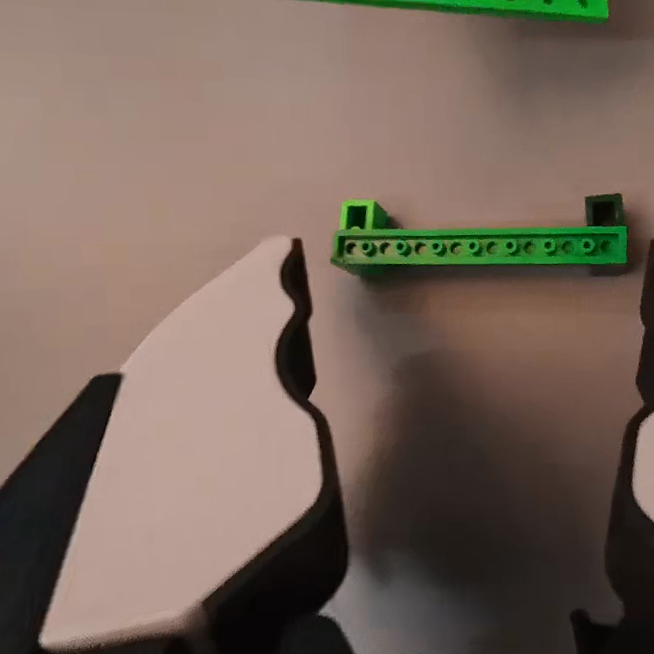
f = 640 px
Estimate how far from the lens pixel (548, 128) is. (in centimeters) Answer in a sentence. That's 14.3 centimetres.
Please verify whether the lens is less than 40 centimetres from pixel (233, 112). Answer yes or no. yes
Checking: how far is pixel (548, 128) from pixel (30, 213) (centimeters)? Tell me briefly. Estimated: 14.3 centimetres.
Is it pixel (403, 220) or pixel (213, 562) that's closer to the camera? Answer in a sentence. It looks like pixel (213, 562) is nearer.
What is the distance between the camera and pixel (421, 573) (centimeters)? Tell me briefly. 14.5 centimetres, roughly.
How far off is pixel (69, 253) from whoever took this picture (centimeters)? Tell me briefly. 19.2 centimetres from the camera.
